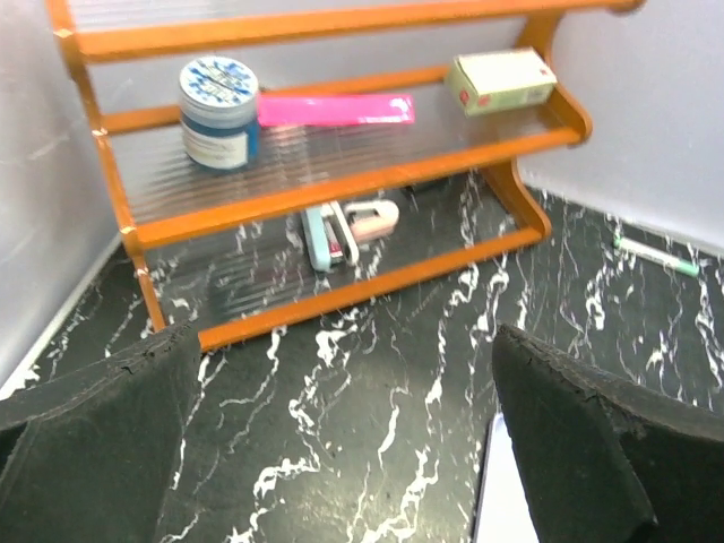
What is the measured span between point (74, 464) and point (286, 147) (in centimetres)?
39.3

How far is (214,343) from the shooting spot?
47.4 cm

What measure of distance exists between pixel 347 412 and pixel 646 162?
20.65 inches

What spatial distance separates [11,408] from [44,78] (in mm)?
395

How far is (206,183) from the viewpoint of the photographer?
1.341 feet

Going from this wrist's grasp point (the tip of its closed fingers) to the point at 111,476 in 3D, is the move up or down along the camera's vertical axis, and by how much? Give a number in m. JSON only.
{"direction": "down", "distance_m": 0.021}

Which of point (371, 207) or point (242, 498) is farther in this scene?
point (371, 207)

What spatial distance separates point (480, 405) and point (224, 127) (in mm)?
374

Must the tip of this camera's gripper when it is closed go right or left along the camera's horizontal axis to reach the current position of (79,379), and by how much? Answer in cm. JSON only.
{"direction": "left", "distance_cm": 5.2}

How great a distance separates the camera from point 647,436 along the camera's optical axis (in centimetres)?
7.2

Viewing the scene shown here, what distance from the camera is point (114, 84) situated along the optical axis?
40.7 centimetres

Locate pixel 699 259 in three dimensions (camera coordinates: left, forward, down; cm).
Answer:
(-48.7, 70.9, -1.7)

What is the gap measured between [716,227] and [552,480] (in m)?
0.78

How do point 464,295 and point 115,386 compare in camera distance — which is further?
point 464,295

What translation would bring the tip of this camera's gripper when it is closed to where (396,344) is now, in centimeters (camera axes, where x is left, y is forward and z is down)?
(-4.3, 39.1, 6.1)

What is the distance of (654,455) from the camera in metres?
0.07

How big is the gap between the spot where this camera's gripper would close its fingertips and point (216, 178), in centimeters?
30.6

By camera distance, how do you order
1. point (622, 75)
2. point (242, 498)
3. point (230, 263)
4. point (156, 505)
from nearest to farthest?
point (156, 505), point (242, 498), point (230, 263), point (622, 75)

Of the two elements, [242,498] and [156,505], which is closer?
[156,505]

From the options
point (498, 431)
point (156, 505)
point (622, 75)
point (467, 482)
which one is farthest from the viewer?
point (622, 75)

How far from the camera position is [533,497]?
4.58 inches

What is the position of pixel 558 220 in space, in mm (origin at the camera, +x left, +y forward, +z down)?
(-277, 694, -73)

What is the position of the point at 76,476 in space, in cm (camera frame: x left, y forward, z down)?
(5.0, 8.3, 3.6)

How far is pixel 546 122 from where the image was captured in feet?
1.84

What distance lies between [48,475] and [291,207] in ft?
1.14

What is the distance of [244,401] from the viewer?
1.558ft

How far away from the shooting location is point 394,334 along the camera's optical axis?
546 mm
